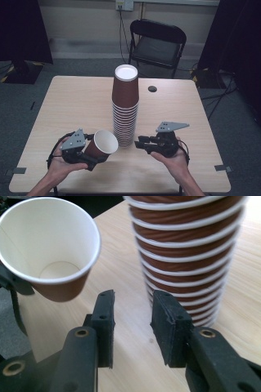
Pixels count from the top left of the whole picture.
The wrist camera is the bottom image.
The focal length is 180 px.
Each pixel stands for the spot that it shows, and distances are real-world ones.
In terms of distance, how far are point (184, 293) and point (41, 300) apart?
0.943ft

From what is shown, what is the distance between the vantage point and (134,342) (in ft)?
0.800

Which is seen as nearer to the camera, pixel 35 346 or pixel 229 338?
pixel 229 338

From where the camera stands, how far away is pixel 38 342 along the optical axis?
27.9 cm

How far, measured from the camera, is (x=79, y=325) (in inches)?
11.11

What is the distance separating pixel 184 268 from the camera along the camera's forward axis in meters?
0.144

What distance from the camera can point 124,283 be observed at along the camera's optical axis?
32.1cm

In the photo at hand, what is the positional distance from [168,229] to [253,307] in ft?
0.626

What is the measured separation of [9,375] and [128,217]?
1.594 feet

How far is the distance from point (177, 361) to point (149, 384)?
0.489 feet

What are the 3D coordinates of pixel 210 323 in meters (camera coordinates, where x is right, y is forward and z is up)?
(0.099, 0.226, -0.037)

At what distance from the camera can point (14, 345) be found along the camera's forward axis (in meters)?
1.140

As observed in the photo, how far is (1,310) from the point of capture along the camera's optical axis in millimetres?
1389

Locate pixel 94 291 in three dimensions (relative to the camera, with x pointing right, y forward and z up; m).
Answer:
(-0.066, 0.324, 0.005)

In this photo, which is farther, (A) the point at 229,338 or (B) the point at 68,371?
(A) the point at 229,338

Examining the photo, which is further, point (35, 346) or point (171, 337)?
point (35, 346)

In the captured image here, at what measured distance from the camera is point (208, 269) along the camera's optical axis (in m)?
0.146
